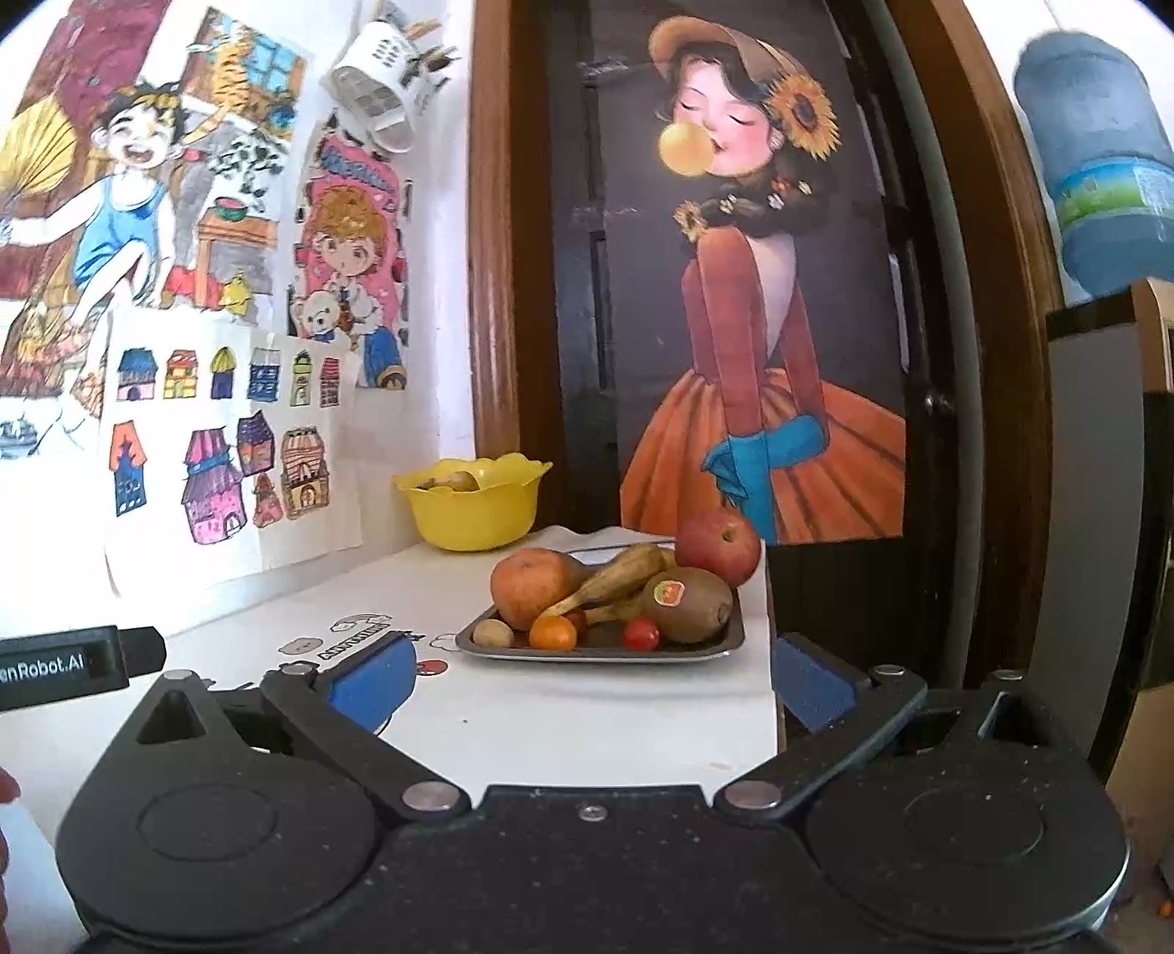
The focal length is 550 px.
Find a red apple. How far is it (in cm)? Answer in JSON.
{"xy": [719, 541], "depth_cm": 42.0}
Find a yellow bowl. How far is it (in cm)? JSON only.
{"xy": [486, 518], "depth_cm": 70.5}
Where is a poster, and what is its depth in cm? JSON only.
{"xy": [226, 461], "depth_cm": 47.0}
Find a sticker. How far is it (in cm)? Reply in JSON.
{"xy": [670, 591], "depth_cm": 38.1}
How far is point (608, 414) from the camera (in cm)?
106.6
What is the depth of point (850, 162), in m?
0.945
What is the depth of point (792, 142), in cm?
95.1
